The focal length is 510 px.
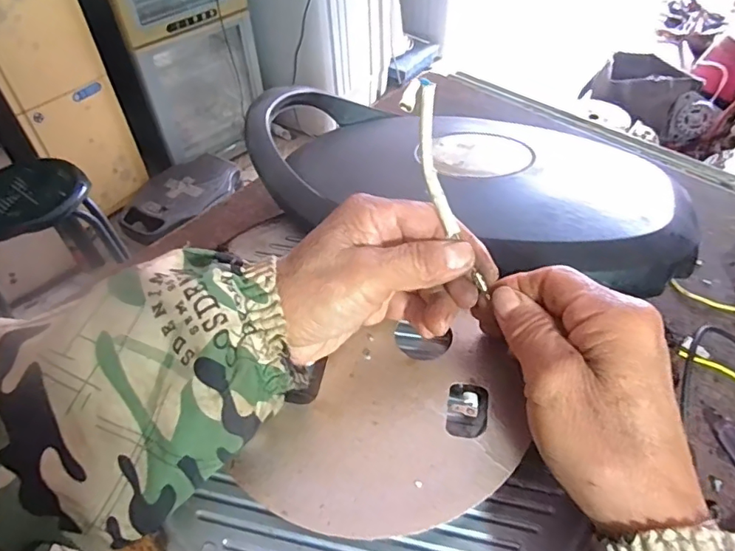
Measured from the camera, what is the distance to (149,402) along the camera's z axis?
9.46 inches

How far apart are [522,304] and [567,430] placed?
0.070 meters

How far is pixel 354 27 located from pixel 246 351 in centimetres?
191.0

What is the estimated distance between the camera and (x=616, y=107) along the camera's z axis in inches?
80.96

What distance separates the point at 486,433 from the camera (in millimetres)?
283

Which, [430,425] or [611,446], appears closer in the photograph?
[611,446]

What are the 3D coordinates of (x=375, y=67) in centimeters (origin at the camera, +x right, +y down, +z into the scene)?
(2.8, -87.1, 211.7)

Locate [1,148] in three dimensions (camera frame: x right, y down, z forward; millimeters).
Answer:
(-930, -324, 1236)

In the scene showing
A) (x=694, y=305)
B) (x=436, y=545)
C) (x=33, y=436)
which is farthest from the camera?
(x=694, y=305)

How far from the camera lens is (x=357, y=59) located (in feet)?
6.413

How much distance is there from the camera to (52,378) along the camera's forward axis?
0.236m

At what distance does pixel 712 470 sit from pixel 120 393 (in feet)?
1.229

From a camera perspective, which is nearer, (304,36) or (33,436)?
(33,436)

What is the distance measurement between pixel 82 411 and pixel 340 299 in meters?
0.136

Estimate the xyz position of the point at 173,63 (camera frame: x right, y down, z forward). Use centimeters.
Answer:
(-75.7, -82.7, 192.8)

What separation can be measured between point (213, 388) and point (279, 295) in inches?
2.13

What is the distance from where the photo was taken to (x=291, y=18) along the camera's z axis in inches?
68.53

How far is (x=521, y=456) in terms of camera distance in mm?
272

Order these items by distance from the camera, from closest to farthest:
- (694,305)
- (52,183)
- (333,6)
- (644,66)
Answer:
(694,305), (52,183), (333,6), (644,66)

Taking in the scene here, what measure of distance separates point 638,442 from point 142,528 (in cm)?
22.8

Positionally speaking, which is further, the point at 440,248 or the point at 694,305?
the point at 694,305

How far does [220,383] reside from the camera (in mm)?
234

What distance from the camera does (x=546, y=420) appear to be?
22.6 cm
